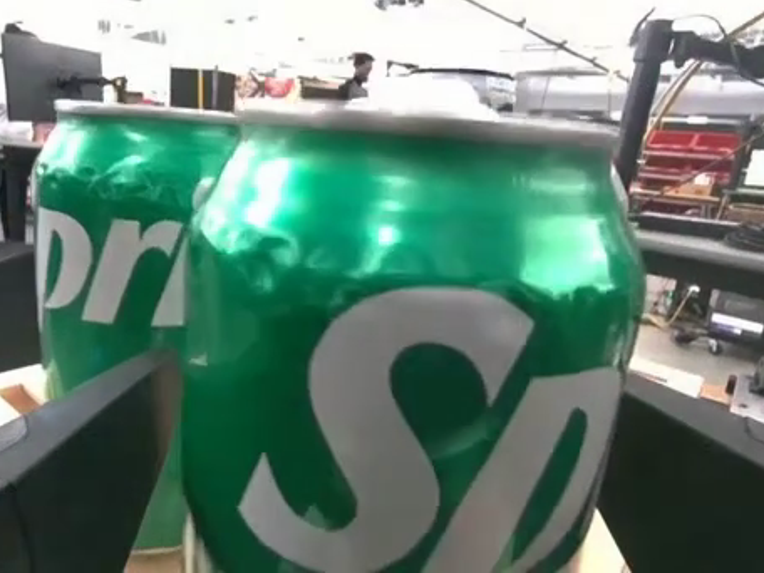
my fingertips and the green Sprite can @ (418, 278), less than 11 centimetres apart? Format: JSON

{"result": true}

